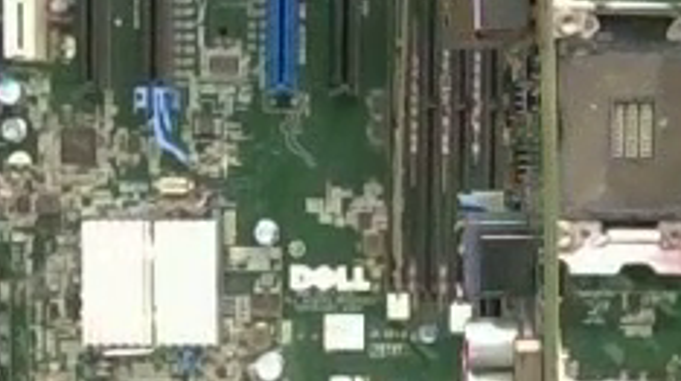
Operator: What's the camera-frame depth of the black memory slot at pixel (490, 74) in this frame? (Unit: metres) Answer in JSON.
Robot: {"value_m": 0.376}
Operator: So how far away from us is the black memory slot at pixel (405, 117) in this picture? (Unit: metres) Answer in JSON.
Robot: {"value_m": 0.376}
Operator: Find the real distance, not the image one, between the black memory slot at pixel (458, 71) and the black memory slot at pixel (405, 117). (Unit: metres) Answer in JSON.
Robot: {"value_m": 0.023}
